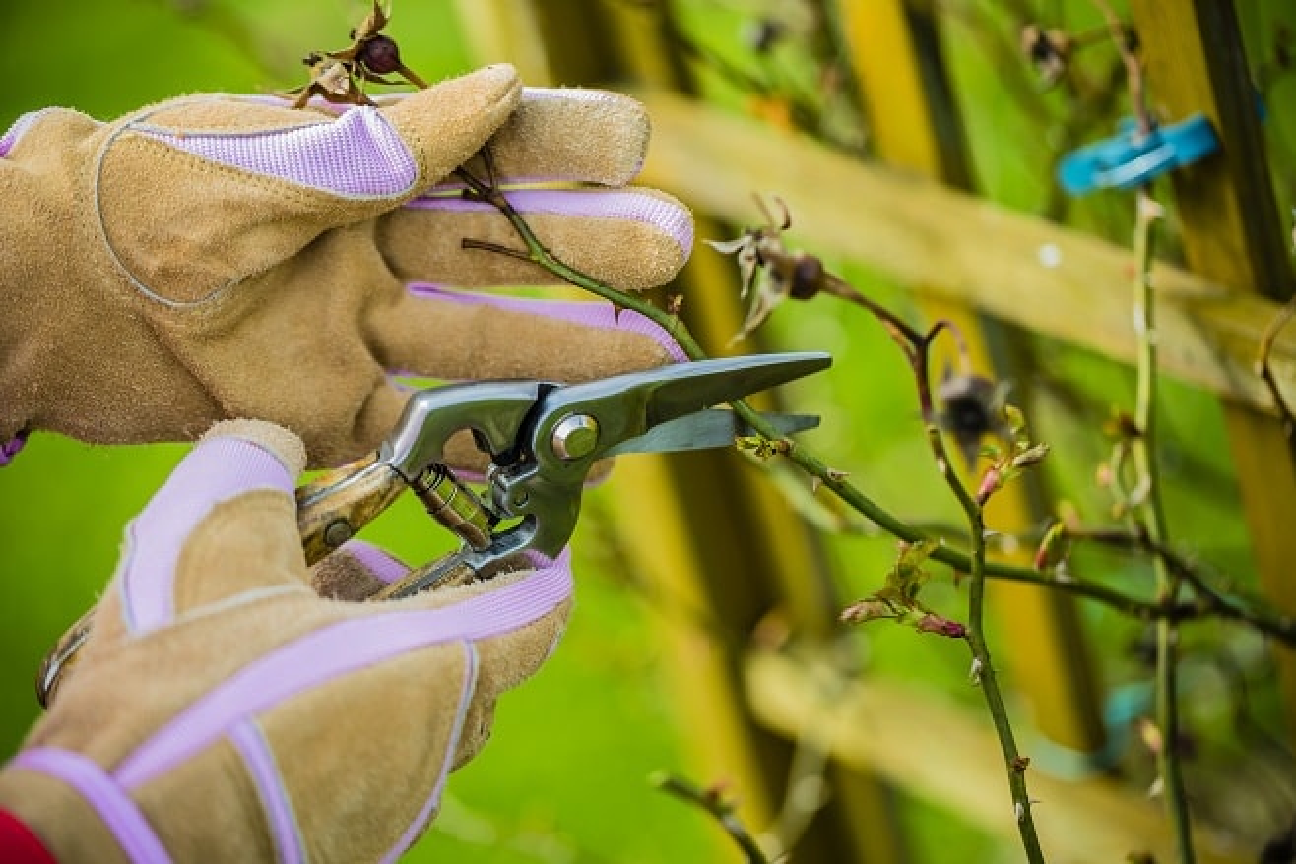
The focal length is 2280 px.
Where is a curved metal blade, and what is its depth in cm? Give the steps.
Location: (719, 382)
Endpoints: (647, 400), (830, 357)
Apparent span = √((830 - 647)² + (400 - 357)²) = 188 px
True span ≈ 4.2 cm
Distance from the camera = focal length · true span / apparent span = 2280 · 4.2 / 188 = 50.9 cm
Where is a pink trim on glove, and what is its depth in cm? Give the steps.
Location: (339, 662)
Endpoints: (115, 772), (568, 571)
Apparent span = √((568 - 115)² + (772 - 571)²) = 496 px
True span ≈ 9.8 cm
Distance from the camera = focal length · true span / apparent span = 2280 · 9.8 / 496 = 45.0 cm
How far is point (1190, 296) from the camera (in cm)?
57.9
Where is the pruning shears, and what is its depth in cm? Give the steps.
Location: (520, 465)
Endpoints: (42, 666), (828, 359)
Apparent span = √((828 - 42)² + (666 - 359)²) = 844 px
True span ≈ 18.6 cm
Distance from the camera = focal length · true span / apparent span = 2280 · 18.6 / 844 = 50.2 cm
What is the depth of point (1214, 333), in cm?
57.3
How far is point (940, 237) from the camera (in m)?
0.67
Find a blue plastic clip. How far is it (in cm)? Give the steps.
Location: (1137, 156)
Endpoints: (1058, 178), (1214, 132)
Apparent span = √((1214 - 1058)² + (178 - 132)²) = 163 px
True span ≈ 4.0 cm
Distance from the camera = focal length · true span / apparent span = 2280 · 4.0 / 163 = 56.0 cm
